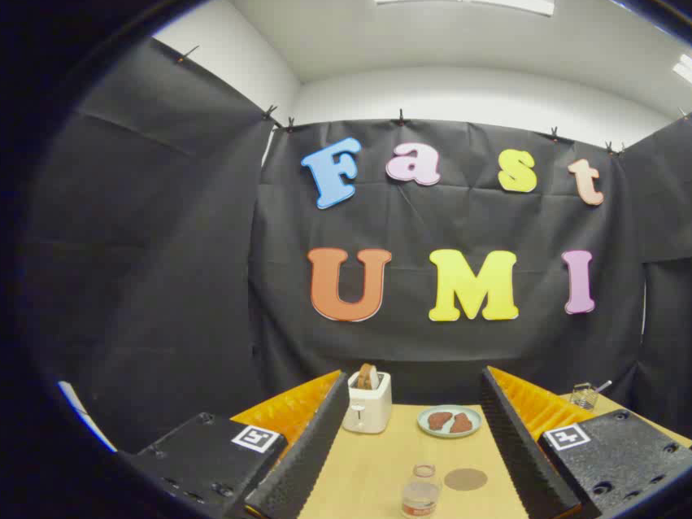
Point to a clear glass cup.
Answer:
(583, 394)

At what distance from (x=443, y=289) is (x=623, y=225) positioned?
1008mm

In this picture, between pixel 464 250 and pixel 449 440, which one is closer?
pixel 449 440

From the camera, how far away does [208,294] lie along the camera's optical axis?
90.5 cm

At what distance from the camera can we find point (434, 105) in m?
1.388

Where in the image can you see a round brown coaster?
(466, 478)

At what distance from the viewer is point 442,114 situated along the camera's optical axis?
126.4 centimetres

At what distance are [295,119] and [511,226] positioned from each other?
4.333 ft

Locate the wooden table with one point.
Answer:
[363,482]

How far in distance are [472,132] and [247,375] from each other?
161.0 centimetres

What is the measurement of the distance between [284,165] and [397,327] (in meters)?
0.986

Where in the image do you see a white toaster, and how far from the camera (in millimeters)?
[367,403], 601 millimeters

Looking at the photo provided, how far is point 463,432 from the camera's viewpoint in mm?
532

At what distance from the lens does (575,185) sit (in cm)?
86.3

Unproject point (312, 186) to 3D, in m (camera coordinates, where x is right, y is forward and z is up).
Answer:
(-0.162, 1.161, 0.372)

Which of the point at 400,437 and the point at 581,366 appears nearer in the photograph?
the point at 400,437

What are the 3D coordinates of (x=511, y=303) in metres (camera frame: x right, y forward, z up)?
(0.607, 0.842, -0.185)

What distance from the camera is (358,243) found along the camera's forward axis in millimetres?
1039

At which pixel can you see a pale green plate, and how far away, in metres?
[449, 420], 0.620 metres

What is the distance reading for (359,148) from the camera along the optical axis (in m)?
1.166

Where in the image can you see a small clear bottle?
[421,491]

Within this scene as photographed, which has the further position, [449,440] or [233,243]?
[233,243]

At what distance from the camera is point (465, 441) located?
50.4 cm
